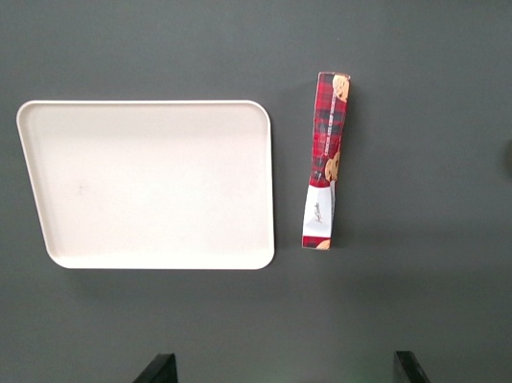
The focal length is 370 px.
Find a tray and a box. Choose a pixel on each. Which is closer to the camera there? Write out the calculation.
Tray: pixel (144, 183), depth ≈ 56.1 cm
Box: pixel (326, 163), depth ≈ 46.7 cm
Compare the depths: 46.7 < 56.1
Answer: box
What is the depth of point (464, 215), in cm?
57.1
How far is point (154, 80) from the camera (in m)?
0.52
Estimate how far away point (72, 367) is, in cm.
66.1
